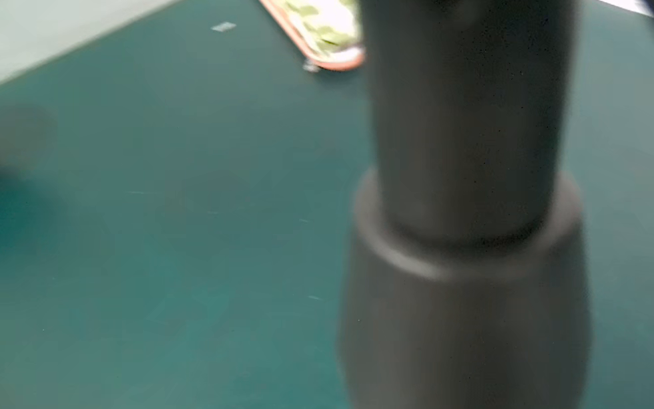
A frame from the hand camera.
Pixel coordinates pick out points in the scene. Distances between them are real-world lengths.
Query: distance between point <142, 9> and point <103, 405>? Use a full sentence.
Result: The 3D distance between point <142, 9> and point <103, 405> comes to 486 mm.
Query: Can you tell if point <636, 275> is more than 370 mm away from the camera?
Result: nope
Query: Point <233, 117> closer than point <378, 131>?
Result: nope
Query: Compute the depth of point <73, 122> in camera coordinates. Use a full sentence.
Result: Point <73, 122> appears at a camera distance of 493 mm.
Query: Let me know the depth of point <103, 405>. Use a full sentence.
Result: Point <103, 405> sits 284 mm from the camera.
